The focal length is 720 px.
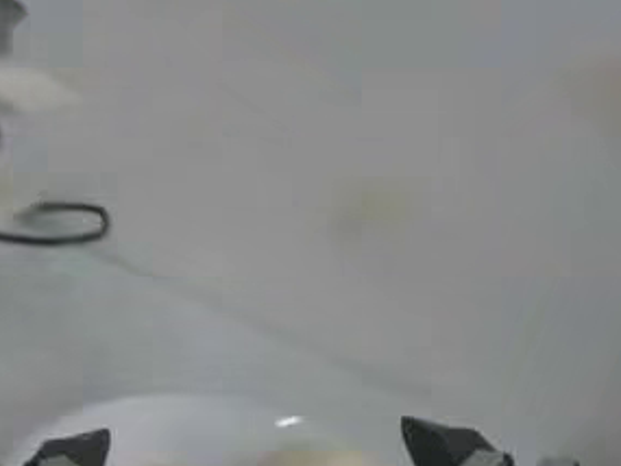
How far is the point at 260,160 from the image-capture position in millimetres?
664

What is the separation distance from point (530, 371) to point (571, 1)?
1.018ft

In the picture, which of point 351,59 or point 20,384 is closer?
point 20,384

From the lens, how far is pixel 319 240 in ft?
2.181

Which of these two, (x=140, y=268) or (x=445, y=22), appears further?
(x=140, y=268)

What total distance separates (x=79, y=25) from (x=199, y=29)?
119mm

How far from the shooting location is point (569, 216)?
0.632 metres

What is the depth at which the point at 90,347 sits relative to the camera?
0.525m

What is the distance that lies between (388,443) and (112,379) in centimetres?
25.7

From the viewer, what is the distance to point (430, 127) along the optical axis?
640 mm

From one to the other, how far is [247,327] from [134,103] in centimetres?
23.9

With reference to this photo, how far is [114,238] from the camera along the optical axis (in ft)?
2.270

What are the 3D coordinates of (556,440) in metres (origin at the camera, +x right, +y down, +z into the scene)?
(0.216, 0.185, 0.653)

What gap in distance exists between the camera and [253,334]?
681mm

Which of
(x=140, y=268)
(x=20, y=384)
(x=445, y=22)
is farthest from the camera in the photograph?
(x=140, y=268)

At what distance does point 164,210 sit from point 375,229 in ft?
0.657

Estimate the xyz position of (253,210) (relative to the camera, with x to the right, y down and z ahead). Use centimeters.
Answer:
(-5.4, -2.1, 67.0)

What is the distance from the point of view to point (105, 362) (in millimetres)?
522

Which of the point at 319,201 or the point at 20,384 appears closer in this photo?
the point at 20,384

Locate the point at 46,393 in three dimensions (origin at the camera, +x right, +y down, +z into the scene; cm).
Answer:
(-16.5, 10.0, 43.0)

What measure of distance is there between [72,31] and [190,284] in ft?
0.876

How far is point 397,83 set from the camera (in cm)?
64.1

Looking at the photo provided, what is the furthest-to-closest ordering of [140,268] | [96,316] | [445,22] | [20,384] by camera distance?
[140,268] → [445,22] → [96,316] → [20,384]
